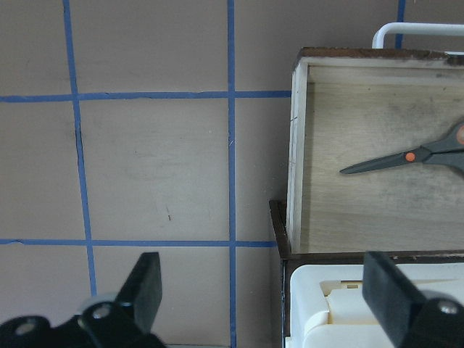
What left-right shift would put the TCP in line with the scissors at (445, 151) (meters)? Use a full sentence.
The side-to-side move that centers the gripper on the scissors at (445, 151) is 0.223 m to the right.
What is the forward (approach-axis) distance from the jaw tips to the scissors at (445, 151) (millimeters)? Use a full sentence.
The fingertips would draw level with the scissors at (445, 151) after a forward move of 245 mm.
